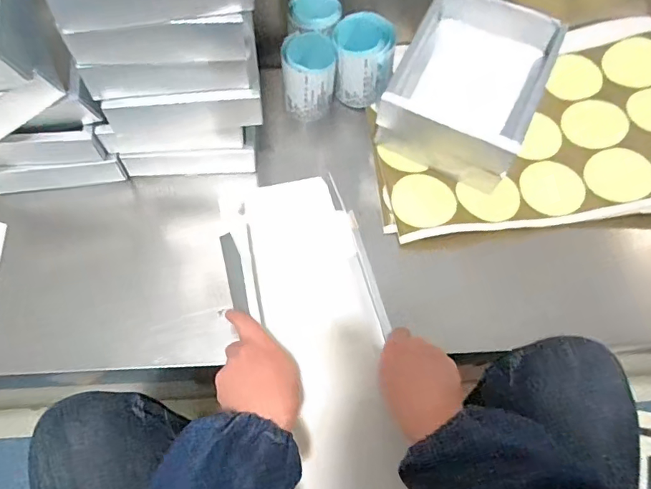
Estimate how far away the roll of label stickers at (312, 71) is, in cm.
60.6
